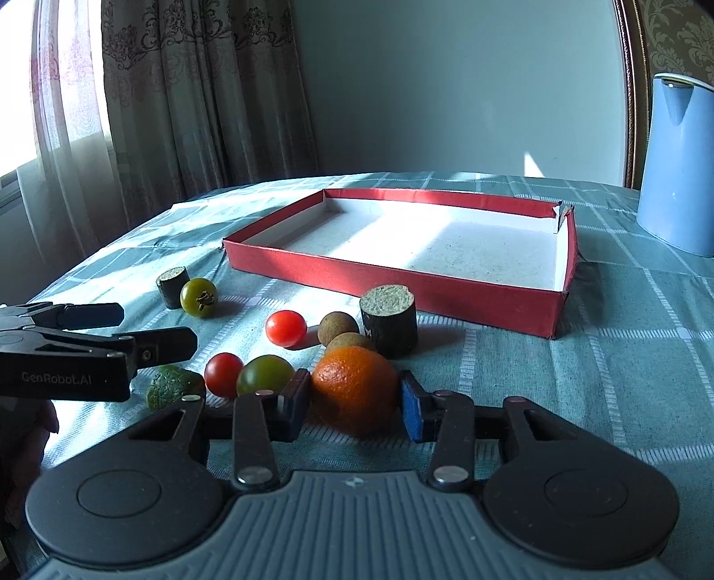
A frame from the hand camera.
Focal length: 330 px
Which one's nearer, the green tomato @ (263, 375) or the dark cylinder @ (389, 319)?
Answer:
green tomato
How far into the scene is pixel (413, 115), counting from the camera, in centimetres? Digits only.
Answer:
105
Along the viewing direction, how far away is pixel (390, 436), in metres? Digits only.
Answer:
0.15
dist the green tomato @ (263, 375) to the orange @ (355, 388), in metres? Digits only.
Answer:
0.04
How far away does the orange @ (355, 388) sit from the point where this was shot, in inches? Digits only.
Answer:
5
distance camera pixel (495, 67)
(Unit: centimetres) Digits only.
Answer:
80
